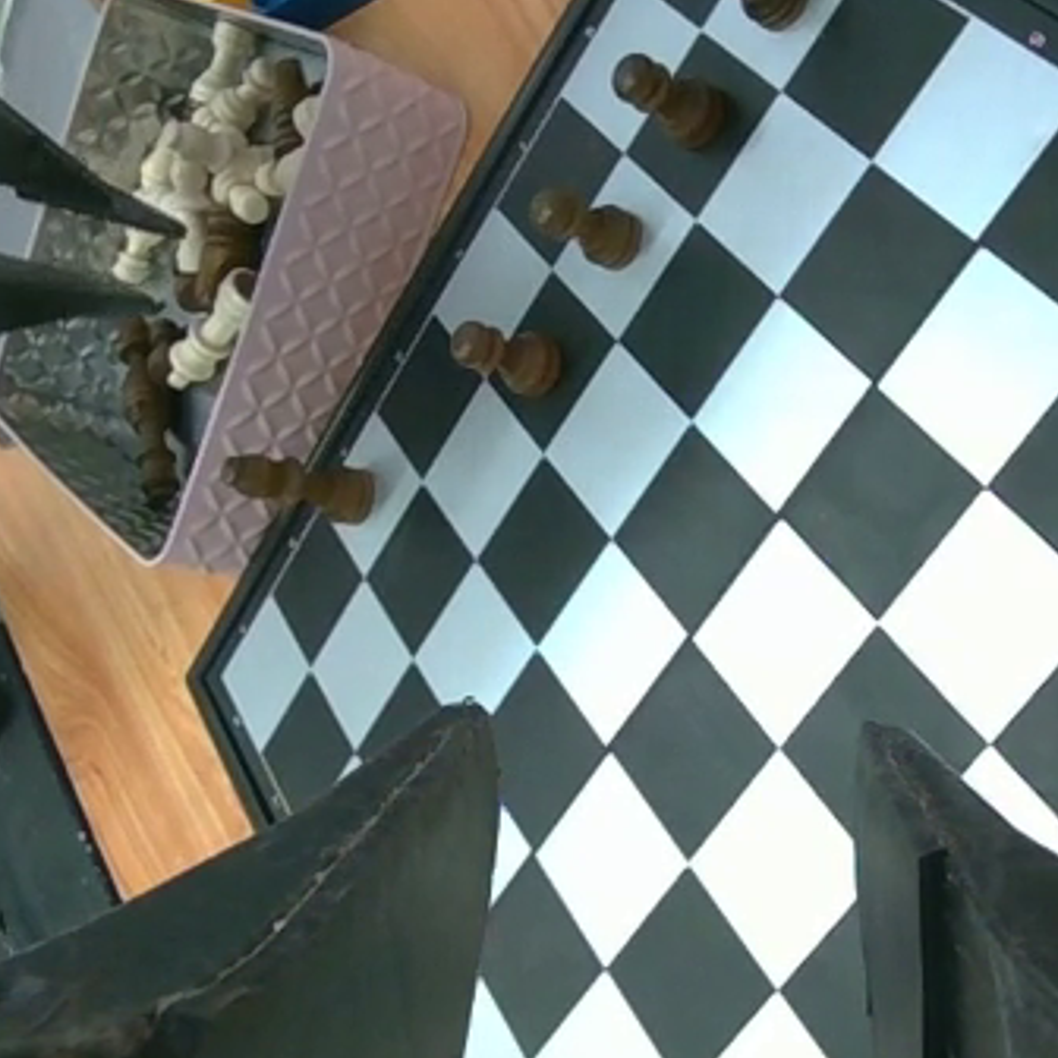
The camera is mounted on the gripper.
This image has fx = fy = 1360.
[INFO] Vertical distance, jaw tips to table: 14 cm.
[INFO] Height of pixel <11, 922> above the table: 0 cm.
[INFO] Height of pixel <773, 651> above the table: 2 cm.
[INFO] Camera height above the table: 25 cm.
